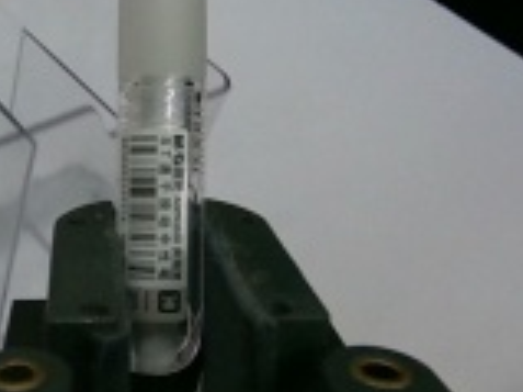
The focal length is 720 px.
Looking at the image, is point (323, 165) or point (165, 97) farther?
point (323, 165)

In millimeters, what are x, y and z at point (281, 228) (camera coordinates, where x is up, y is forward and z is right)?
(-15, 330, 7)

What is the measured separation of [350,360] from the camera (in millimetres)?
72

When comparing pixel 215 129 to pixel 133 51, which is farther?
pixel 215 129

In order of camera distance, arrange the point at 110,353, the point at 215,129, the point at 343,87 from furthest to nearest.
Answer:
the point at 343,87 > the point at 215,129 > the point at 110,353

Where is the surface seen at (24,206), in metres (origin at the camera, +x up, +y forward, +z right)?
(-0.003, 0.189, -0.065)

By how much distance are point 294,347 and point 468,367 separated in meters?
0.257

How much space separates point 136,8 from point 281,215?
10.17 inches

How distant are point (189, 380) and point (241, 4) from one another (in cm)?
39.6

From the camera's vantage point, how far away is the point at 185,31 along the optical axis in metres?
0.081

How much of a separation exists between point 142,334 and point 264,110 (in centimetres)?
30.9

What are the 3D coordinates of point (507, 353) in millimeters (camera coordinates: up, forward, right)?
(-66, 326, 99)

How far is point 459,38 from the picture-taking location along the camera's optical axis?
52.0cm

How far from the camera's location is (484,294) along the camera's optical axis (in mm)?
347

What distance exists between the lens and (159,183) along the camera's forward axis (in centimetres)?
8.0

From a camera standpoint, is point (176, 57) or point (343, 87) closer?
point (176, 57)

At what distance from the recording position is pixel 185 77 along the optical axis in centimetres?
8.1

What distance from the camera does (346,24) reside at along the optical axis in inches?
19.02

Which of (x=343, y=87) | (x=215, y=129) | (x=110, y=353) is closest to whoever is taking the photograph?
(x=110, y=353)

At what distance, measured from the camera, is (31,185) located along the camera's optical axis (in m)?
0.185

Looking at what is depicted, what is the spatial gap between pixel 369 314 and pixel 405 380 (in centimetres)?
24.5

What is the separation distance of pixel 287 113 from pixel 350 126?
0.035 metres

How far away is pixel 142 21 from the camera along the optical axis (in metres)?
0.080
